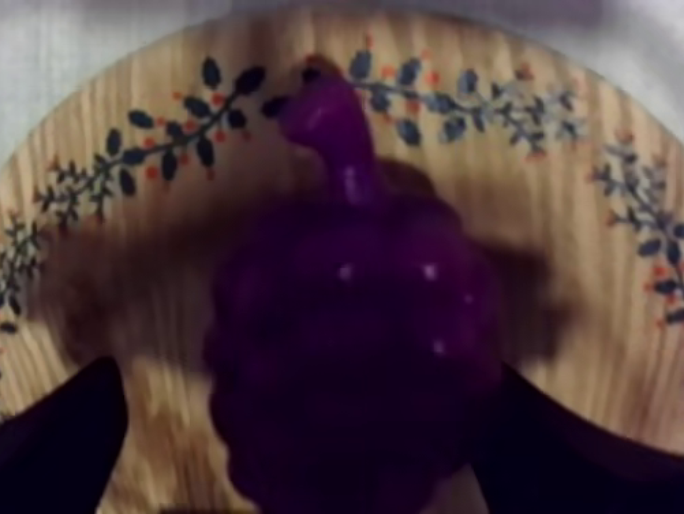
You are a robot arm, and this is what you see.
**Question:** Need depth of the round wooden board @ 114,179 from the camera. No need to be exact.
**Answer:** 13 cm

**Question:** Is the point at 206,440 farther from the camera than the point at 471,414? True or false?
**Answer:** true

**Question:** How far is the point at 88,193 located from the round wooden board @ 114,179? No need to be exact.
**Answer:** 1 cm

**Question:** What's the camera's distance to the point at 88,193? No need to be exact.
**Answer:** 13 cm

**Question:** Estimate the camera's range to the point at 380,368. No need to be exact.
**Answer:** 10 cm

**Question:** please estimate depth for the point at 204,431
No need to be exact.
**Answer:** 16 cm

